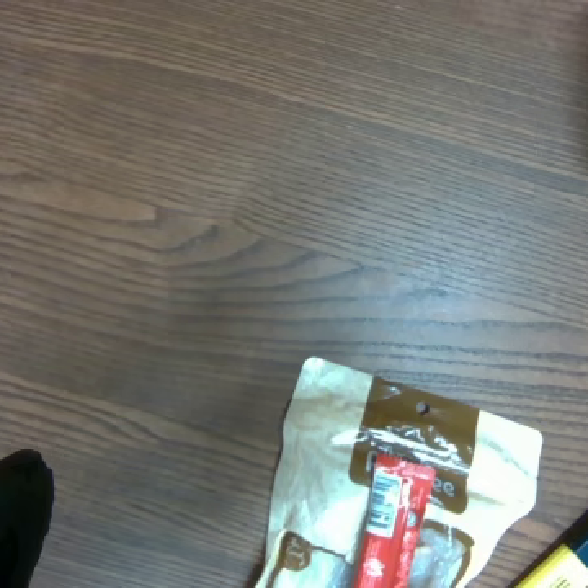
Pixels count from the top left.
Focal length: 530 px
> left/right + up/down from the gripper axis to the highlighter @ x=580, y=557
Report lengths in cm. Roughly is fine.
You'd move 15 cm to the right and 21 cm down.
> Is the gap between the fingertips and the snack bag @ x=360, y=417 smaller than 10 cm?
No.
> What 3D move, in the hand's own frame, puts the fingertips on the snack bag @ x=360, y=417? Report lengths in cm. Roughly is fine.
The hand-frame displacement from the fingertips to the snack bag @ x=360, y=417 is 2 cm to the right, 13 cm down and 18 cm forward.
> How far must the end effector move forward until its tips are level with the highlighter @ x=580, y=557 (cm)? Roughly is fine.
Something like 14 cm.
